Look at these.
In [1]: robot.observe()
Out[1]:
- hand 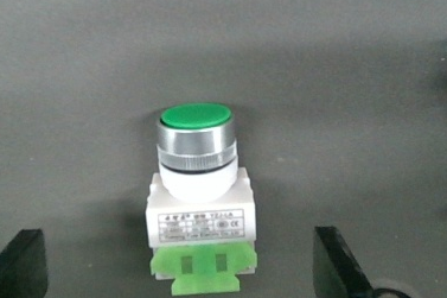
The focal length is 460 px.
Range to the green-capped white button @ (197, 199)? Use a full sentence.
In this image, the depth of the green-capped white button @ (197, 199) is roughly 155 millimetres.
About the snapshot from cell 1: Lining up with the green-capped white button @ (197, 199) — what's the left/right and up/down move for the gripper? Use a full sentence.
Pointing the fingers straight at the green-capped white button @ (197, 199) calls for a shift of 6 millimetres to the right and 24 millimetres up.
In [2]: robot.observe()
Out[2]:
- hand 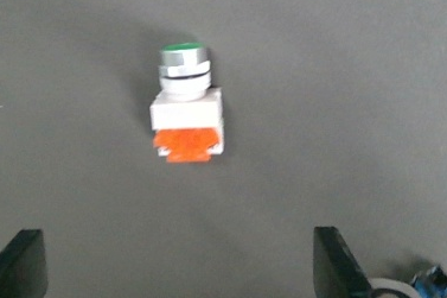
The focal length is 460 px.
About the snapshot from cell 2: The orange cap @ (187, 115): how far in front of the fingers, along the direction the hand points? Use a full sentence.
Projected onto the approach axis, the distance from the fingertips to the orange cap @ (187, 115) comes to 92 millimetres.
